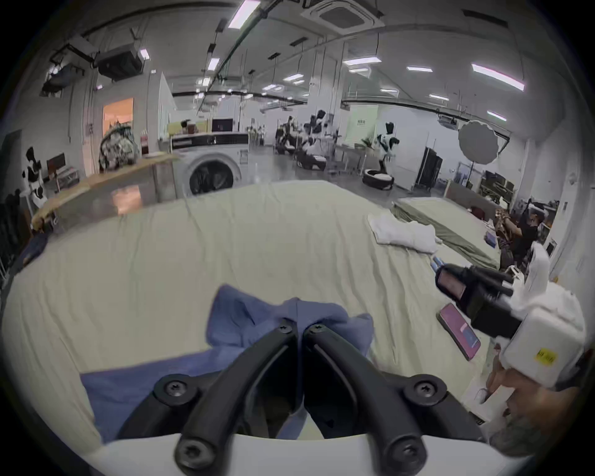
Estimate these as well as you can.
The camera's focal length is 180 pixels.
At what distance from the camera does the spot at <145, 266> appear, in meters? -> Roughly 0.33 metres.
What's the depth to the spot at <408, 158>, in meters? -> Roughly 3.73 metres.
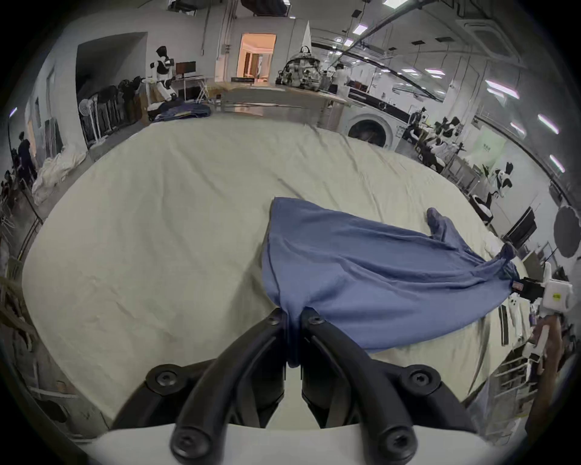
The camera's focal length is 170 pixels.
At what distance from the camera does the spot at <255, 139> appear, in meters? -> Roughly 0.52 metres.
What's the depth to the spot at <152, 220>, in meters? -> Roughly 0.25 metres.
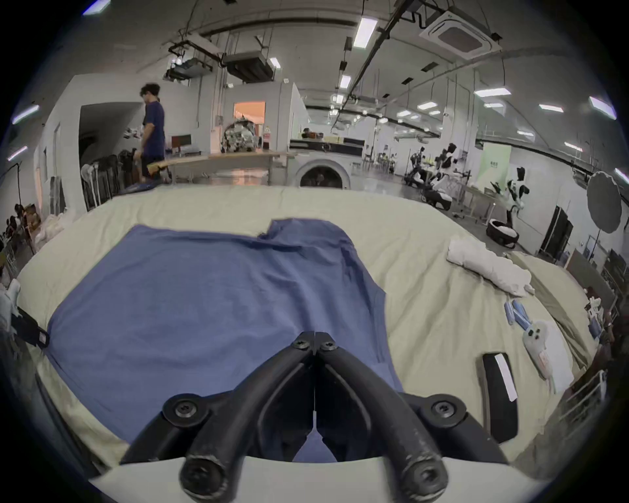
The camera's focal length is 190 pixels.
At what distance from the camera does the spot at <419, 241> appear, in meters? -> Roughly 0.50 metres.
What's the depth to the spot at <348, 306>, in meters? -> Roughly 0.28 metres.
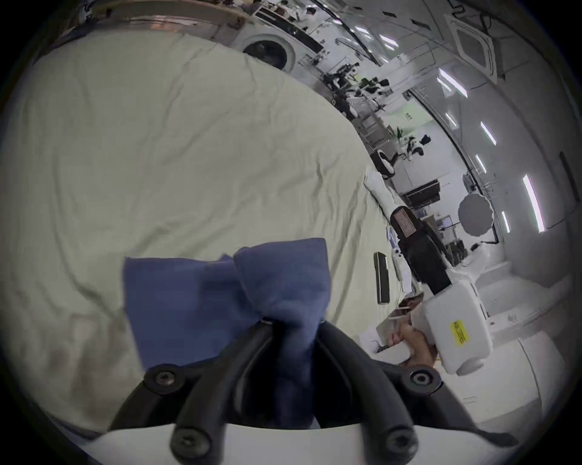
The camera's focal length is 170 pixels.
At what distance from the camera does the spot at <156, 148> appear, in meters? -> Roughly 0.18 metres.
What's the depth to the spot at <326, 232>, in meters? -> Roughly 0.37 metres.
